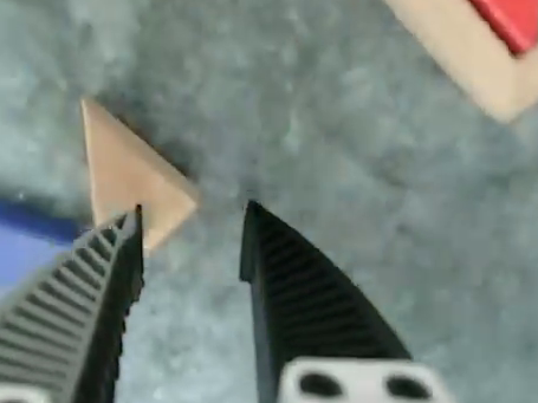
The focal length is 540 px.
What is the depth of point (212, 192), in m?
0.13
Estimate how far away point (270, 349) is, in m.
0.08
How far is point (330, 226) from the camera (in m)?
0.13
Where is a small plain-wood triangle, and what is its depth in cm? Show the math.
Pixel: (130, 175)
Endpoints: (92, 208), (147, 145)
Apparent size = √((147 - 92)² + (208 - 145)²) = 84 px
Real size ≈ 1.9 cm
Depth = focal length × real size / apparent size = 540 × 1.9 / 84 = 12.2 cm
